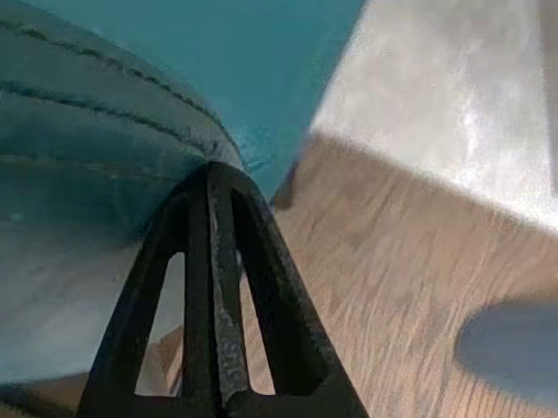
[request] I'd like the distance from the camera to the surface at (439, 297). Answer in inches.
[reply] That's 35.8 inches.
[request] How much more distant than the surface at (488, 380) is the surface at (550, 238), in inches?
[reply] Roughly 5.3 inches.
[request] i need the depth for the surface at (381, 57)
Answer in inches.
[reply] The depth is 41.1 inches.
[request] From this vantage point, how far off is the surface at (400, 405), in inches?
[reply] Roughly 33.4 inches.
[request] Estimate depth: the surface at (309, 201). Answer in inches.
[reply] Roughly 36.8 inches.
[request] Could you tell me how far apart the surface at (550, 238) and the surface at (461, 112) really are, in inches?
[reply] About 7.9 inches apart.
